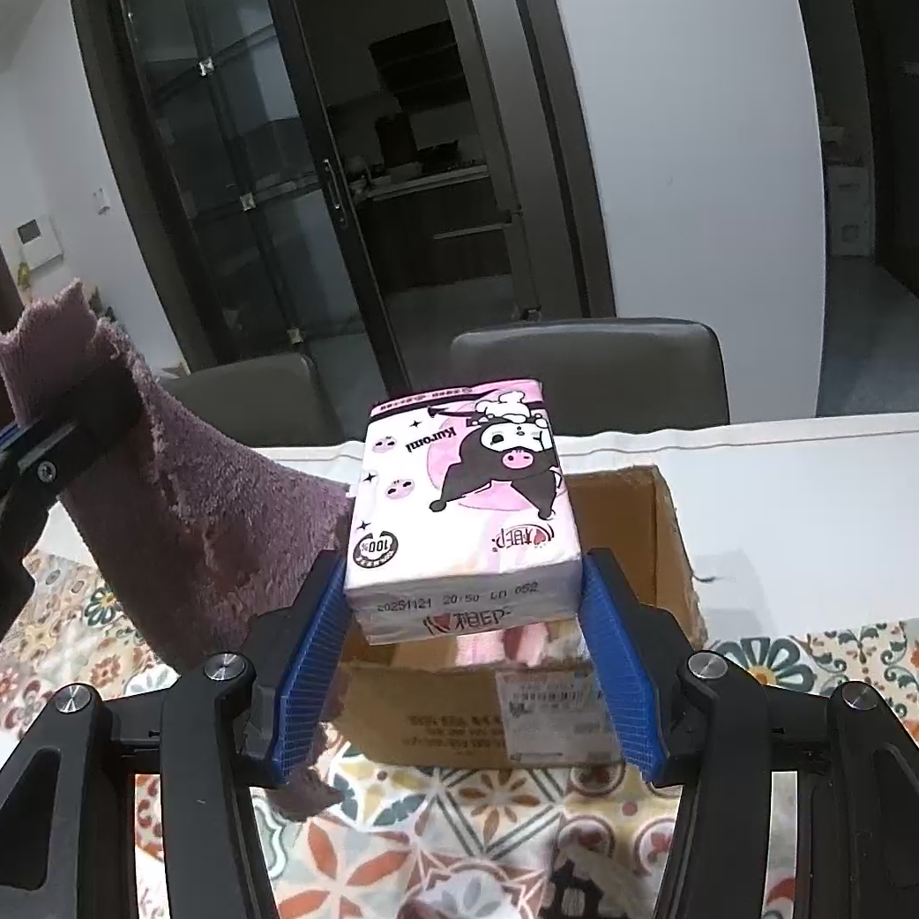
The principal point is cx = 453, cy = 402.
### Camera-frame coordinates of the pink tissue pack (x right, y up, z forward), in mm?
(0, -25, 111)

